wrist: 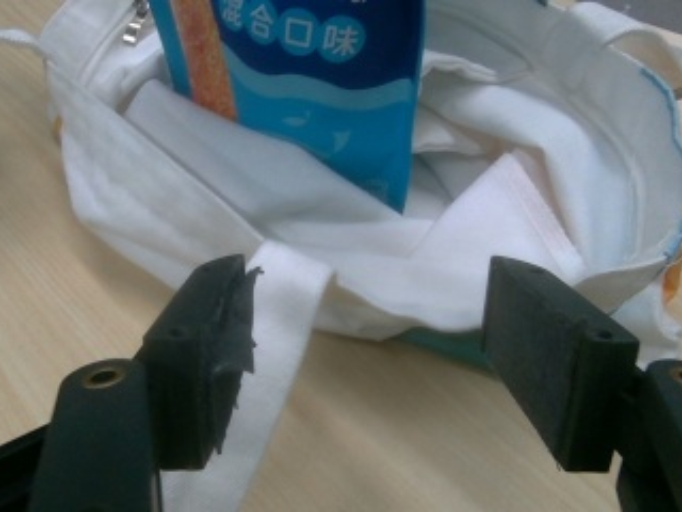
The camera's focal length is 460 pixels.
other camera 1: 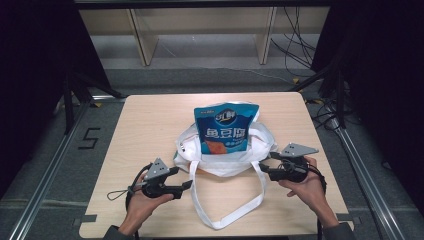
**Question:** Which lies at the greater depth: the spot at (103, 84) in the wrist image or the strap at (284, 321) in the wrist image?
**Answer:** the spot at (103, 84) in the wrist image

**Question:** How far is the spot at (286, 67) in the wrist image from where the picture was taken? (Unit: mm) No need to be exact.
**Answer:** about 166 millimetres

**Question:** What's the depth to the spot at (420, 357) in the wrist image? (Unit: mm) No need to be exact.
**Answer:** about 194 millimetres

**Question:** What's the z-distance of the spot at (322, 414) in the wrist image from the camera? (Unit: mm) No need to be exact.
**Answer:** about 179 millimetres

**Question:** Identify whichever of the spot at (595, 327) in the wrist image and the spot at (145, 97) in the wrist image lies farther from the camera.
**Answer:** the spot at (145, 97) in the wrist image

